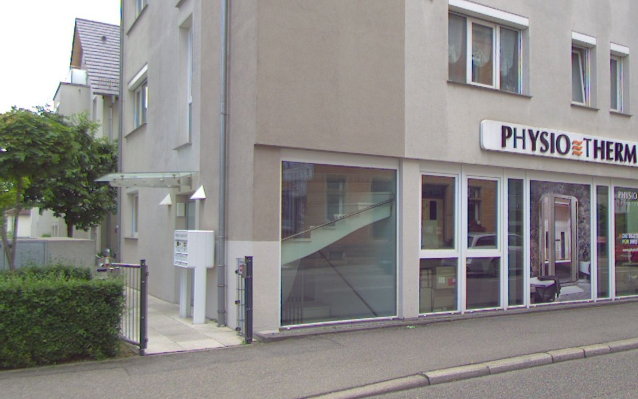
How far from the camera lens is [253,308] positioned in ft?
25.7

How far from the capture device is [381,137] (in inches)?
350

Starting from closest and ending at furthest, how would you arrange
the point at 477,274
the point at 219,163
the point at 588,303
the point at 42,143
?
1. the point at 42,143
2. the point at 219,163
3. the point at 588,303
4. the point at 477,274

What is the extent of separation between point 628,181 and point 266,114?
894 cm

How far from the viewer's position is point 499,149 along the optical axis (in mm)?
10213

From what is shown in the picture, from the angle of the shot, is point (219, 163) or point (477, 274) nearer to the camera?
point (219, 163)

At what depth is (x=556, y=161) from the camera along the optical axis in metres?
11.0

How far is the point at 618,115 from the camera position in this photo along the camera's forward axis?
1209 cm

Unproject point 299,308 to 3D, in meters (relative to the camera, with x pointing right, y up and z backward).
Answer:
(-0.36, -1.98, -10.70)

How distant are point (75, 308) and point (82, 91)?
2318 cm

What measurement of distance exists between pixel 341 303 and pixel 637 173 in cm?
718

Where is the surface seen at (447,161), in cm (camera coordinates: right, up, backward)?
(225, 63, -986)

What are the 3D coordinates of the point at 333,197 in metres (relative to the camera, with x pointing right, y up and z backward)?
(0.25, 0.03, -9.65)

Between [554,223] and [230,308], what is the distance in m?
6.72

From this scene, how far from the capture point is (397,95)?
908cm

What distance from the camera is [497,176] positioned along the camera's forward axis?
34.3ft

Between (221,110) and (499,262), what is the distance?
5.63 m

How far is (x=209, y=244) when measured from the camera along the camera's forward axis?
9073 millimetres

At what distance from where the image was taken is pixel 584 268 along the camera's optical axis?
11641mm

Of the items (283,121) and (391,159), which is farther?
(391,159)

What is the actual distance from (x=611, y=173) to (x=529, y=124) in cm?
299

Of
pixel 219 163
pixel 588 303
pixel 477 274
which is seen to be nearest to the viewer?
pixel 219 163

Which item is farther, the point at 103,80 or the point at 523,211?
the point at 103,80
